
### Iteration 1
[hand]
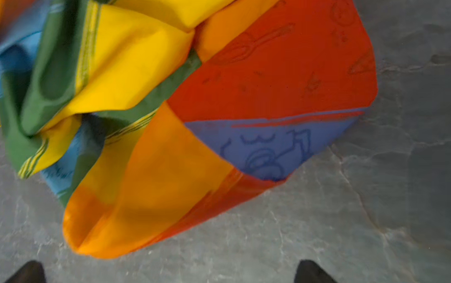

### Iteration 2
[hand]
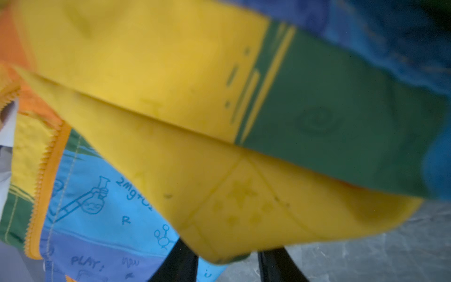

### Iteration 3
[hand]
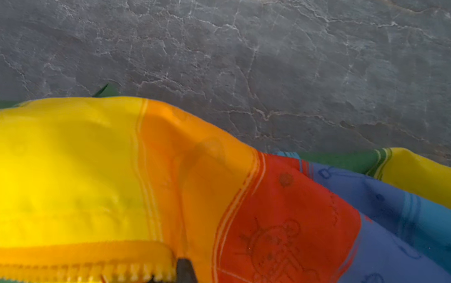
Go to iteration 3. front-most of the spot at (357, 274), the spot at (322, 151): the spot at (357, 274)
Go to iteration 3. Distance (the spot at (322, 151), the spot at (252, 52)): 9.0 cm
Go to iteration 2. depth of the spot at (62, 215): 9.8 cm
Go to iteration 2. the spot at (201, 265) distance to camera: 6.2 cm
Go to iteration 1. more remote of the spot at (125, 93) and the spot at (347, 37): the spot at (125, 93)
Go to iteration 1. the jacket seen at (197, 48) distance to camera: 17.1 cm
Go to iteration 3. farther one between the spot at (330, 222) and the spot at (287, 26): the spot at (287, 26)
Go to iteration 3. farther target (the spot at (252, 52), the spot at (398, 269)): the spot at (252, 52)
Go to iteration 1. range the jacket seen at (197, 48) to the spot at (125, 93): 5.2 cm
